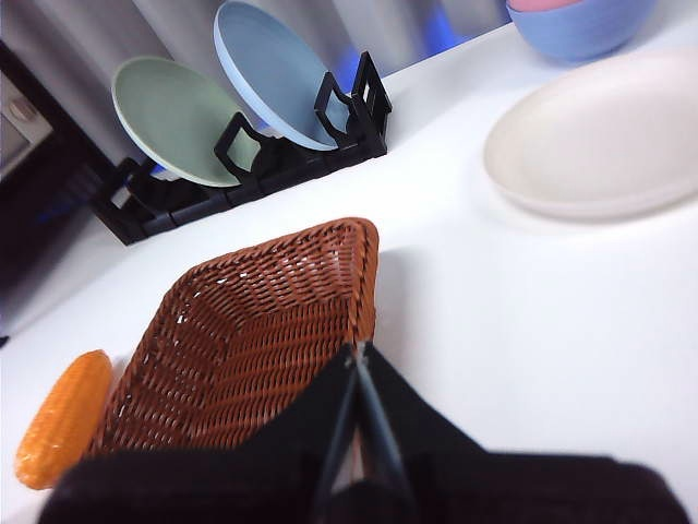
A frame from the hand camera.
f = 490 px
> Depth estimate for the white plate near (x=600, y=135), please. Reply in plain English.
The depth is 41.3 centimetres.
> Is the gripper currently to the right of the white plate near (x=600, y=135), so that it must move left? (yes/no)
no
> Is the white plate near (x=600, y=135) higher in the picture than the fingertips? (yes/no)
Yes.
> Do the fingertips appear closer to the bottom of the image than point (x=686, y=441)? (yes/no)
No.
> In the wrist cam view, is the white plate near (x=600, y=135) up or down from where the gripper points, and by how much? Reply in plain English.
Looks like 2.0 centimetres up.
